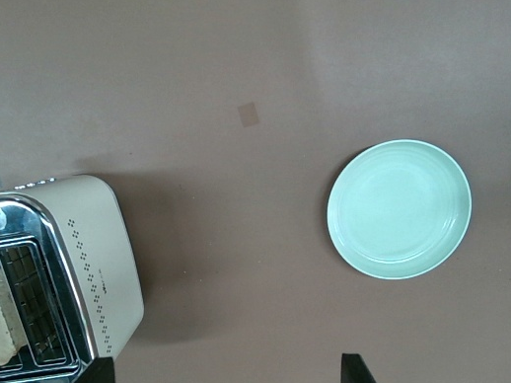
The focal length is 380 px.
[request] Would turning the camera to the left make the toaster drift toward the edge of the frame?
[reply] no
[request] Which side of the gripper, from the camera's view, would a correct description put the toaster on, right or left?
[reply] left
